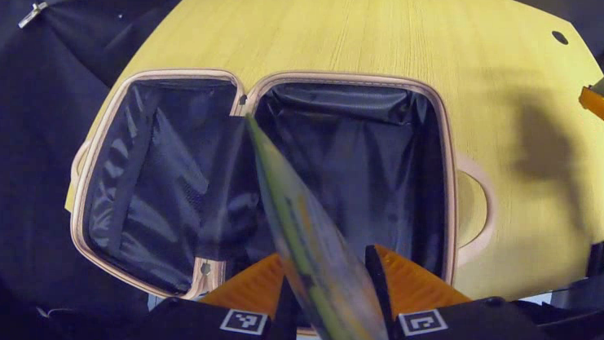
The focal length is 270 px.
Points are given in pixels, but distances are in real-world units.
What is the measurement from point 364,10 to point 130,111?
0.46 metres

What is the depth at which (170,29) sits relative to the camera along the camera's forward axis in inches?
17.42

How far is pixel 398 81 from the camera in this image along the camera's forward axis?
10.09 inches

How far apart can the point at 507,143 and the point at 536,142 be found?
0.07m

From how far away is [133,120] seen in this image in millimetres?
314

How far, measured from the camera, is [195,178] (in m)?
0.27

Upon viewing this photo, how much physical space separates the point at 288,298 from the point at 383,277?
4.4 cm

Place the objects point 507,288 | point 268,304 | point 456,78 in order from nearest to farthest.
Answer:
point 268,304 → point 507,288 → point 456,78

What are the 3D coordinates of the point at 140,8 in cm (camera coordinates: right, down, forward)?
(-49.8, -48.9, 50.9)

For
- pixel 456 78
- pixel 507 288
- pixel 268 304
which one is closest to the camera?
pixel 268 304

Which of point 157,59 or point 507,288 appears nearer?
point 507,288

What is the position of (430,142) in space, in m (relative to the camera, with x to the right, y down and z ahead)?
(0.136, -0.030, 0.251)

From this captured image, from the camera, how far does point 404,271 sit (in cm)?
11.1

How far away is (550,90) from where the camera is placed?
0.31 metres

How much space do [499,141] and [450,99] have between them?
0.11 m

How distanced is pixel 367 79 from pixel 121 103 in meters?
0.35

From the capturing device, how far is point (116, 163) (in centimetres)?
29.7

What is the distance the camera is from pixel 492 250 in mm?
256

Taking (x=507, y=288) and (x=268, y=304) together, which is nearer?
(x=268, y=304)

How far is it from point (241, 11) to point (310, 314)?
56.6 cm

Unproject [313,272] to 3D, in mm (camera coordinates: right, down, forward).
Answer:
(3, 43, 89)

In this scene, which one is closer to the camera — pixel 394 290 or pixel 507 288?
pixel 394 290

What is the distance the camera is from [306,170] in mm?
302
